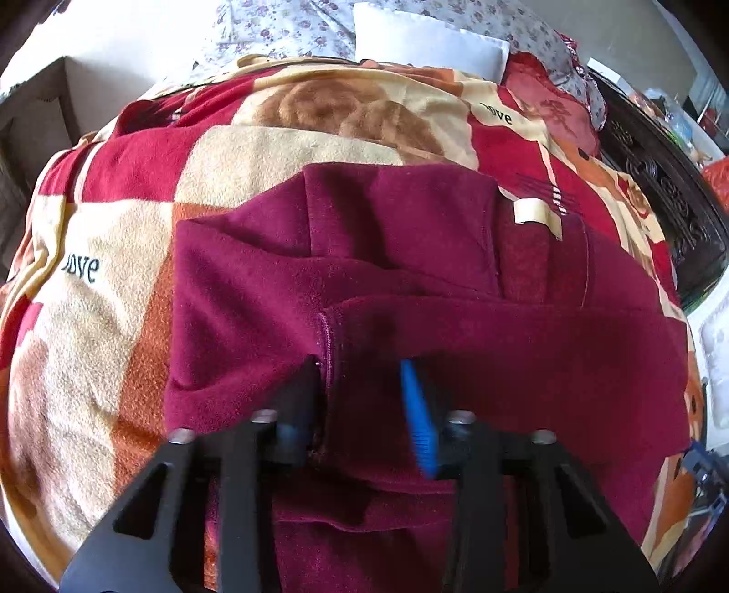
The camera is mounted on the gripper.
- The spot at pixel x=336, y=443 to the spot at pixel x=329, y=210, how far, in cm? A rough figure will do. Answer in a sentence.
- In the real scene, the spot at pixel x=336, y=443 and the spot at pixel x=329, y=210 are separated by 10 cm, point to point.
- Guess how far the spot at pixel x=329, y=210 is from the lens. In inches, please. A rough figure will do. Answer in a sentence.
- Measured from the camera, the spot at pixel x=329, y=210 is 5 in away.
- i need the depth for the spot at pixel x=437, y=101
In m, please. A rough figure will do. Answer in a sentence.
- Seen from the camera, the spot at pixel x=437, y=101 lies at a depth of 0.25 m.
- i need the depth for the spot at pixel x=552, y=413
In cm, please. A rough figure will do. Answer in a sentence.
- Measured from the camera, the spot at pixel x=552, y=413 is 12 cm away.
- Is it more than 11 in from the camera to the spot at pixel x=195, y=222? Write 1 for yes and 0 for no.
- 0
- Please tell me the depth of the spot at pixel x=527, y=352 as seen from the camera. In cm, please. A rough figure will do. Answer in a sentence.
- The spot at pixel x=527, y=352 sits 13 cm from the camera.
